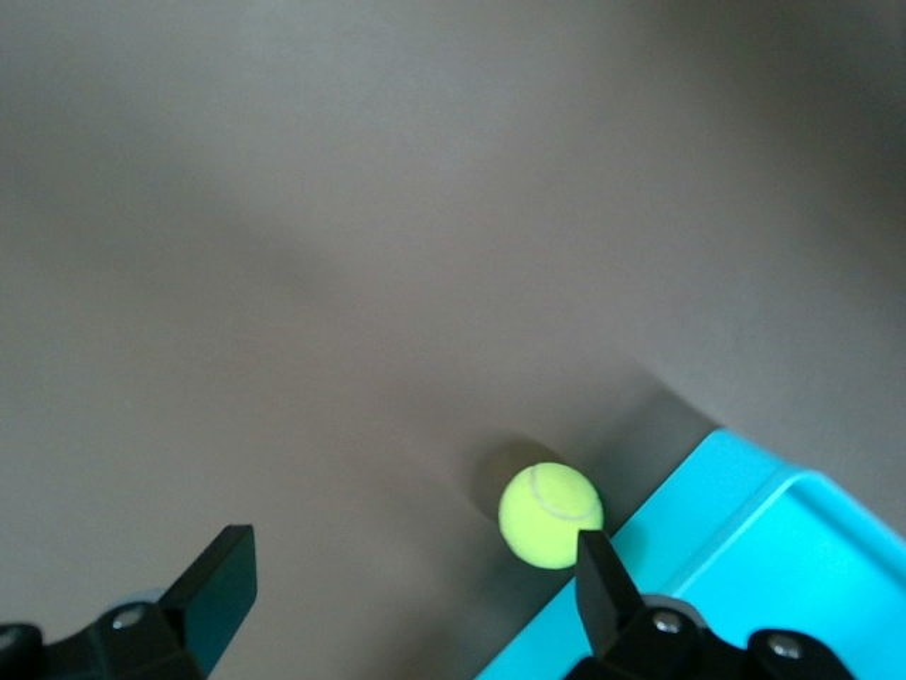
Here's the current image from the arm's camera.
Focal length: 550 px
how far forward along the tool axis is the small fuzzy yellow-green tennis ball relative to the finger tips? 0.166 m.
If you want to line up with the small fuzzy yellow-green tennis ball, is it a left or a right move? Right.
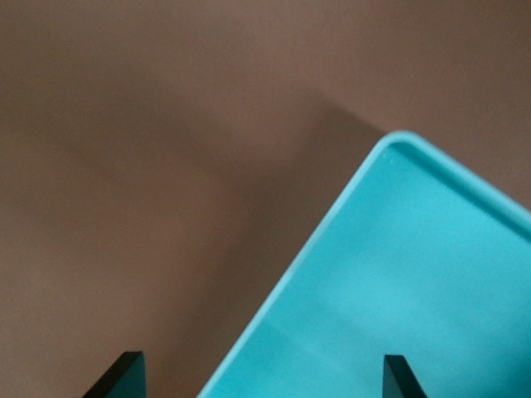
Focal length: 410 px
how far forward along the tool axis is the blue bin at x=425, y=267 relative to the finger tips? 0.141 m.
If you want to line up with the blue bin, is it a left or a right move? Right.
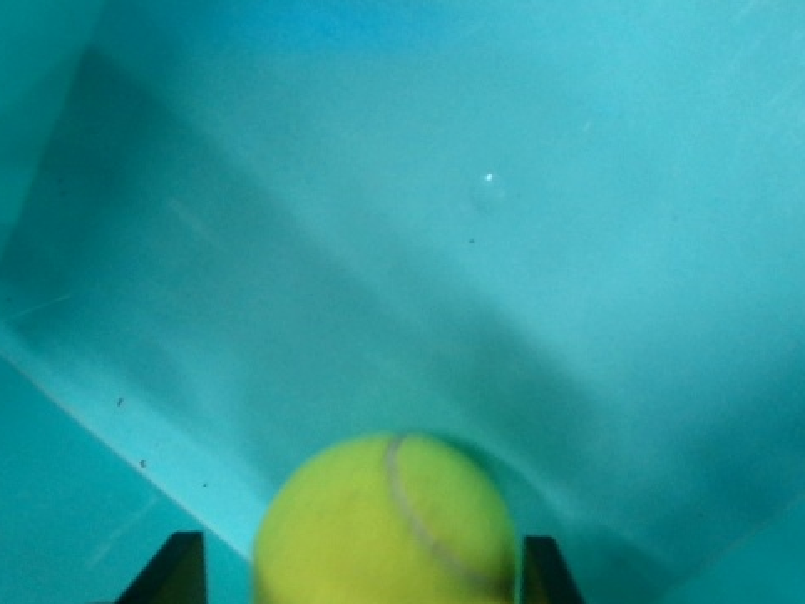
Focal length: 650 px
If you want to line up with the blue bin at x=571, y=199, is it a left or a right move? Right.
